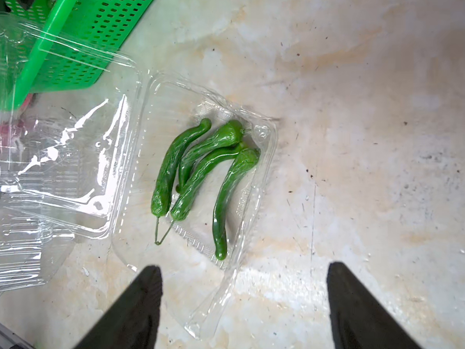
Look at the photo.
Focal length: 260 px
Prompt: The gripper needs to line up with the container at [197, 277]; what side-to-side move does that take? Use mm. Return JSON. Positive means left.
Response: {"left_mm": 44}

Prompt: tcp to the container at [197, 277] along the approach axis, how far
Use mm. Return JSON.
Response: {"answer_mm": 121}

